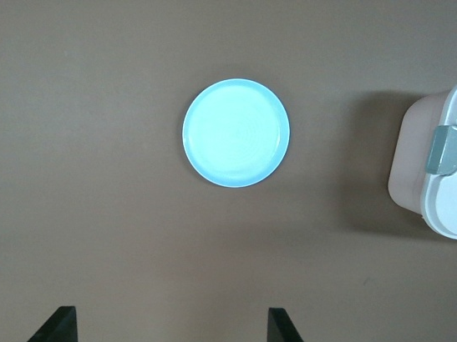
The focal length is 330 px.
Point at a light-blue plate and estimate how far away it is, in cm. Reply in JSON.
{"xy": [236, 127], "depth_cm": 57.3}
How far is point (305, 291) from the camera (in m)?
0.634
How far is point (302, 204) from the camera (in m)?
0.602
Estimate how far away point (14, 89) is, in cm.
57.1
